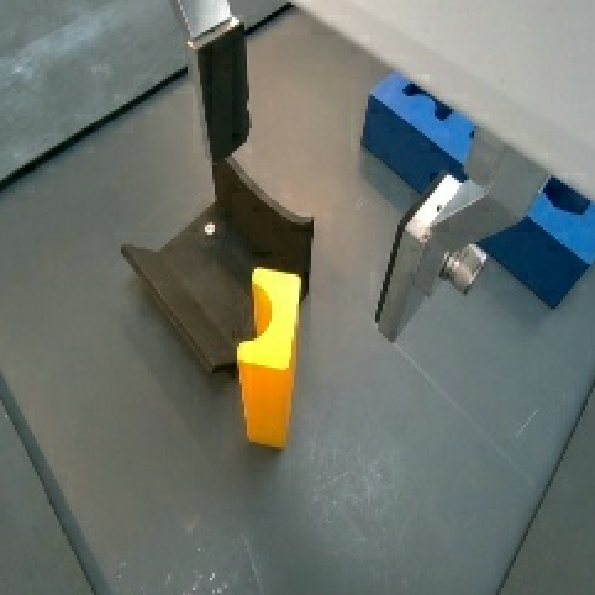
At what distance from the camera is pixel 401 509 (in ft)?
0.90

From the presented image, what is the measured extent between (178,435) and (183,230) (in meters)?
0.15

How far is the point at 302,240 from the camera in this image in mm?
300

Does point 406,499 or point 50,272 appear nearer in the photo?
point 406,499

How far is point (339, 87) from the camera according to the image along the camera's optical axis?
0.48 metres

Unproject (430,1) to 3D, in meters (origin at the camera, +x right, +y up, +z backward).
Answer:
(0.023, 0.039, -0.067)

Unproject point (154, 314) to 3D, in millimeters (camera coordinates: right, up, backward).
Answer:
(-125, -11, -332)

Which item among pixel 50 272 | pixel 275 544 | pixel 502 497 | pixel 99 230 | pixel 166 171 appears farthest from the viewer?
pixel 166 171

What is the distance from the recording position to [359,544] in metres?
0.26

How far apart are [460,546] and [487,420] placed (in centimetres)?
7.7

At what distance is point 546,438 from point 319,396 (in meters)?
0.18

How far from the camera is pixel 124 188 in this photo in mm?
394

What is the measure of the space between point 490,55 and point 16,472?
31.4cm

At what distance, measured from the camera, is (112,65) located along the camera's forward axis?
43.2 centimetres

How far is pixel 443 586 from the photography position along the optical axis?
0.26m

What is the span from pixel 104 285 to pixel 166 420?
0.394ft

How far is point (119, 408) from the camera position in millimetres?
295

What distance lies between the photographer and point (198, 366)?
1.028ft

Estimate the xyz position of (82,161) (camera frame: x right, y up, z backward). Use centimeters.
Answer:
(-23.5, 11.1, -40.9)

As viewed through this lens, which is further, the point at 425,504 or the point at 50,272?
the point at 50,272

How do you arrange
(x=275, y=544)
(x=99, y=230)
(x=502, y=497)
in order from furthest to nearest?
1. (x=99, y=230)
2. (x=502, y=497)
3. (x=275, y=544)

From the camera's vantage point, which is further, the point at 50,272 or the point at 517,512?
the point at 50,272

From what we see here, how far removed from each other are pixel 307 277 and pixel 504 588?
212 mm
